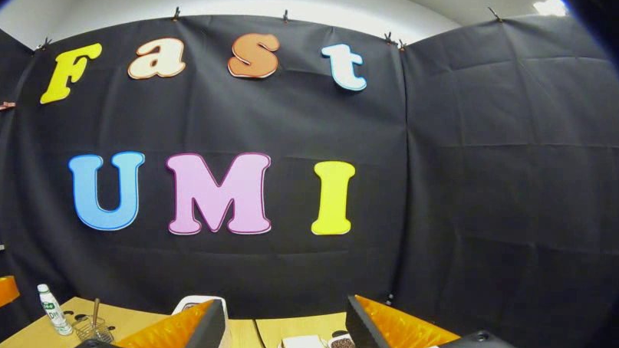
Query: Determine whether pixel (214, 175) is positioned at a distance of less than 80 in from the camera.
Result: Yep.
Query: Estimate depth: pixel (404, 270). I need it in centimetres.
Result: 98 cm.
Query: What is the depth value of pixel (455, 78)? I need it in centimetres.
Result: 92 cm.
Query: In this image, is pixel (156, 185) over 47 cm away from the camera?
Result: Yep.
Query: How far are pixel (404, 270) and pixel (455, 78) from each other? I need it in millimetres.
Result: 1020 mm.
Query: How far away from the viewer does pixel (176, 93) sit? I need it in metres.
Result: 0.82 m.
